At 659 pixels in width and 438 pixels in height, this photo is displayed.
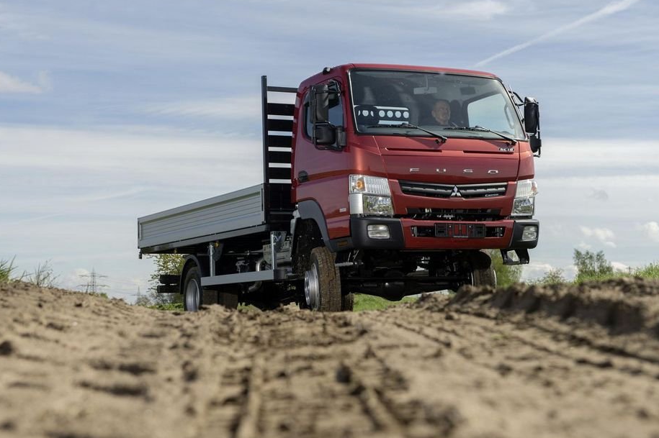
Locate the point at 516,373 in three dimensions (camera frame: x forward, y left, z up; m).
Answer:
(5.17, -1.16, -0.96)

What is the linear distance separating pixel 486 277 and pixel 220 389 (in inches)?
270

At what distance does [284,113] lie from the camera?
13.1 meters

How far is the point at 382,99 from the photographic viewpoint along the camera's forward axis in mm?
10575

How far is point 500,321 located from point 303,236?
4.52 meters

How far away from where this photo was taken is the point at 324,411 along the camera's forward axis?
434 cm

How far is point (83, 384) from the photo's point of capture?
17.3 ft

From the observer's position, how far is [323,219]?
10680 mm

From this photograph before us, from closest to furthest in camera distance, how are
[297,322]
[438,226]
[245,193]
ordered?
[297,322] < [438,226] < [245,193]

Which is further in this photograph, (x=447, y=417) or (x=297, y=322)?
(x=297, y=322)

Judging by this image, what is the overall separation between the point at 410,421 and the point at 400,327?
3.65 metres

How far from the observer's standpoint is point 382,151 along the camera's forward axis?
9.98 m

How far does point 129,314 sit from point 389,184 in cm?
360

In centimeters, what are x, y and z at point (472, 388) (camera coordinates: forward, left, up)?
(471, -81, -95)

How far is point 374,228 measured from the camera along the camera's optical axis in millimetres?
10005

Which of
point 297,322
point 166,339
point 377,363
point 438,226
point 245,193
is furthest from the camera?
point 245,193

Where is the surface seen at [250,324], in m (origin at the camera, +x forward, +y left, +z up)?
(8.90, 0.84, -1.12)

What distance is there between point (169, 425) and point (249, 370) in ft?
5.44

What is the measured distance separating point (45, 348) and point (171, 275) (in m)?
10.4

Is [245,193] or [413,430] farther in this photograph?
[245,193]

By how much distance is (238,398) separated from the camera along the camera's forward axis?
15.9ft

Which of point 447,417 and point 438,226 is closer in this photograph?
point 447,417

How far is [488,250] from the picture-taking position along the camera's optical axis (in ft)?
39.5
